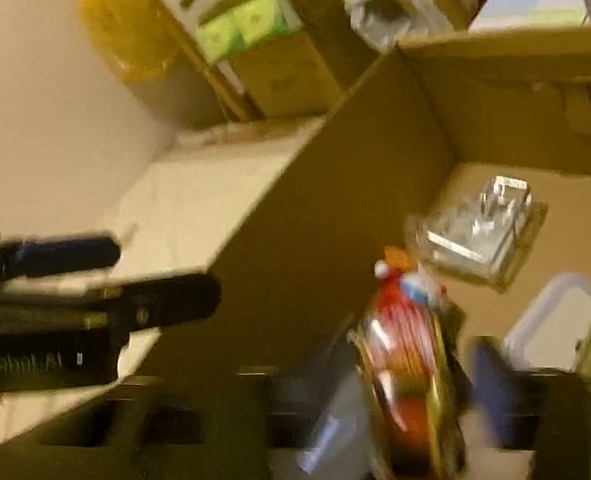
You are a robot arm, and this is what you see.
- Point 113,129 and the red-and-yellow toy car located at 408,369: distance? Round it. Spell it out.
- one hundred sixty-three centimetres
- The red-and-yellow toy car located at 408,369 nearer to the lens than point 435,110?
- yep
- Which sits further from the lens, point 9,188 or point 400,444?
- point 9,188
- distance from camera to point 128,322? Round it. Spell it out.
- seventeen centimetres
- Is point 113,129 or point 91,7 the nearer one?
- point 91,7
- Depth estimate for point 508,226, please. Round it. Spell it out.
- thirty-five centimetres
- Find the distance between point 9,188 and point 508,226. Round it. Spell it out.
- one hundred forty-seven centimetres
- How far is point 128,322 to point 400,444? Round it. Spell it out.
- nine centimetres
